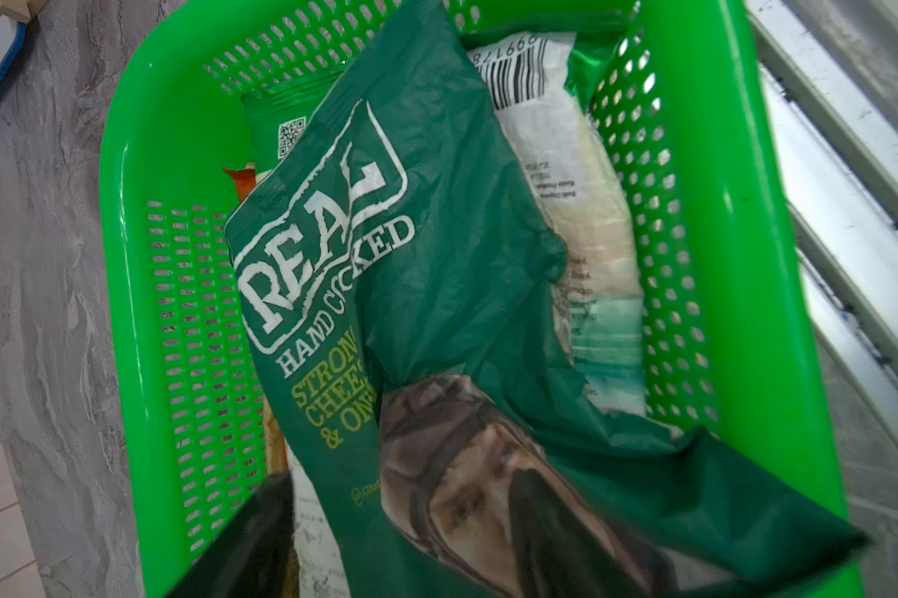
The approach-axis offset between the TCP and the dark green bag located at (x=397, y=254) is 6.7cm.
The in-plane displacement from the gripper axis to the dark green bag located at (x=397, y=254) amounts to 0.2cm left and 2.9cm up.
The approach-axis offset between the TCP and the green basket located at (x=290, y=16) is 13.3cm.
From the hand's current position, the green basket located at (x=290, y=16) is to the left.
